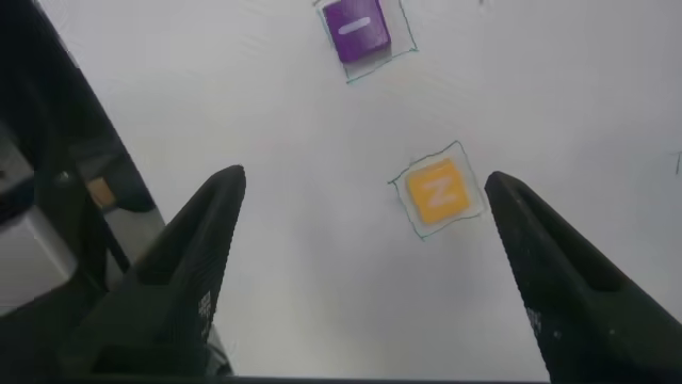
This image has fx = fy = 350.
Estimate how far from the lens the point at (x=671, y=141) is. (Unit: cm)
19.9

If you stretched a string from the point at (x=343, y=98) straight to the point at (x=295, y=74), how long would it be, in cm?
3.3

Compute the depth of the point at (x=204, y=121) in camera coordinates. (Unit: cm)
22.6

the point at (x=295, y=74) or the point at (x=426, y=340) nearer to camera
point at (x=295, y=74)

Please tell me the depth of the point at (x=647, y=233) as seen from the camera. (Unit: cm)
21.5

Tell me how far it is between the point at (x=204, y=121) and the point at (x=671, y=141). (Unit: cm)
28.3

